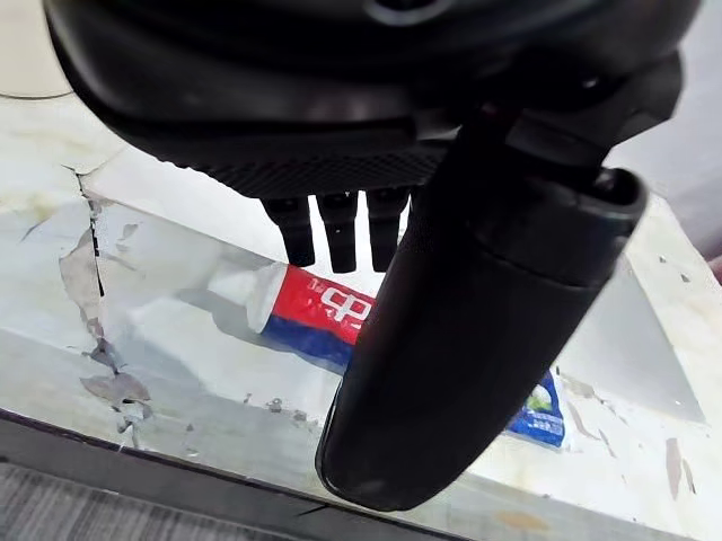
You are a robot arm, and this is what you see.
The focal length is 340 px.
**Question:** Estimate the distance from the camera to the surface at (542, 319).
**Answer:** 53 mm

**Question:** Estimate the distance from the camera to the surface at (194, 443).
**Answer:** 215 mm

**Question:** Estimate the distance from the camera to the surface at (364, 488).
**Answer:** 81 mm

